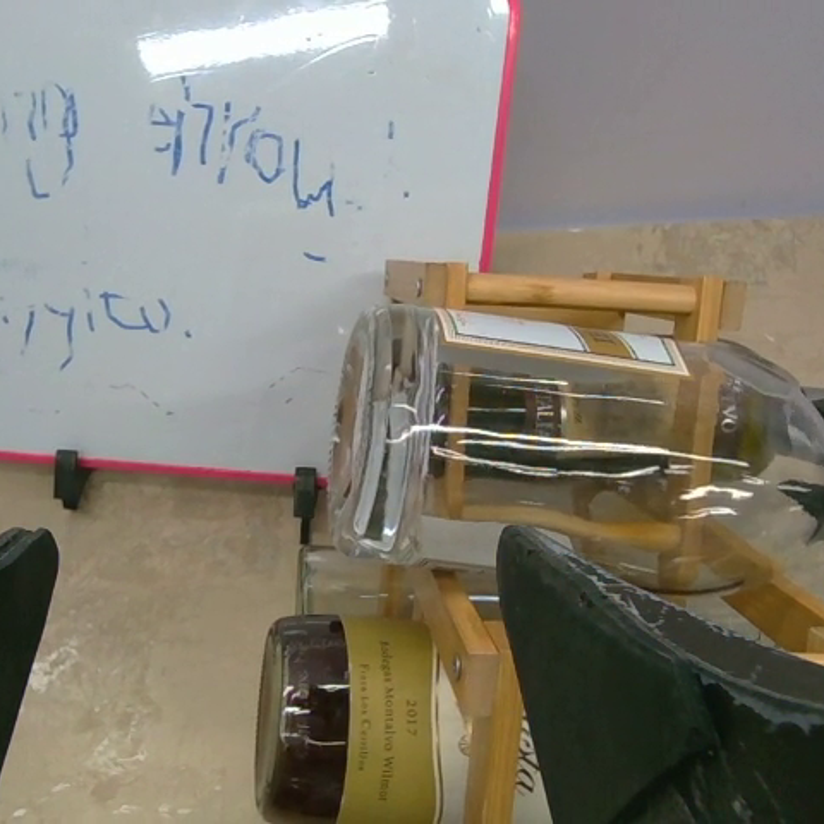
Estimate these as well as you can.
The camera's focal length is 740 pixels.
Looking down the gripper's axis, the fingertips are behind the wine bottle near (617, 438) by 65 mm.
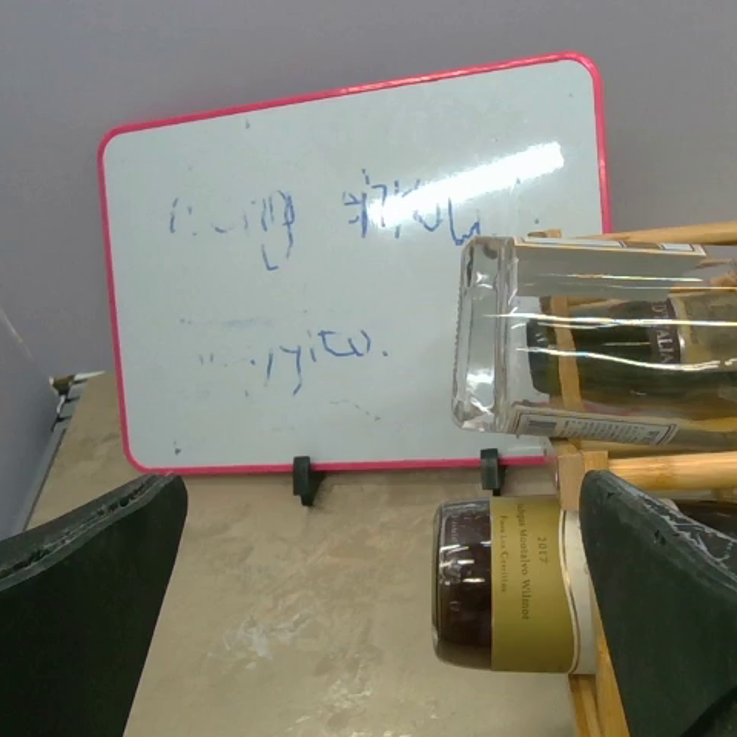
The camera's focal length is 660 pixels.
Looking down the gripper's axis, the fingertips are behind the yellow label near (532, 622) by 21 mm.
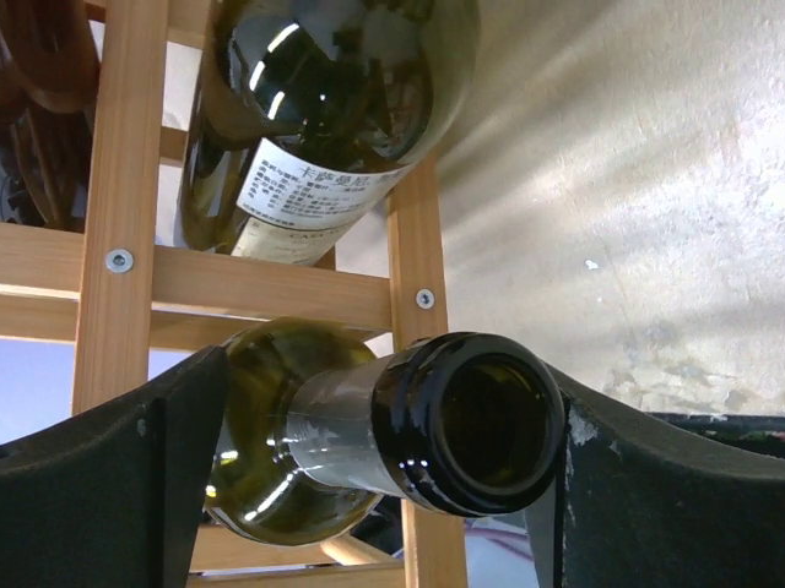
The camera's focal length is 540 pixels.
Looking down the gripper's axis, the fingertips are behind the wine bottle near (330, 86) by 40 mm.
